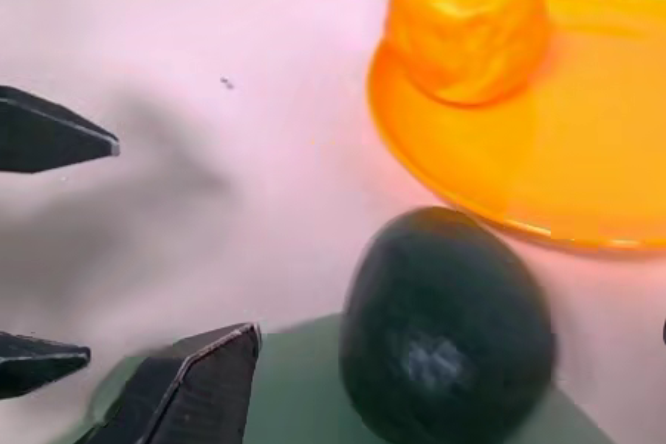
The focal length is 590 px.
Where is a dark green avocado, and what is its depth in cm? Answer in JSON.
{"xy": [445, 334], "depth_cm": 13.8}
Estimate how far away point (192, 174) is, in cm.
25.6
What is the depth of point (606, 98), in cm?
26.7
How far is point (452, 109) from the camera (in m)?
0.26
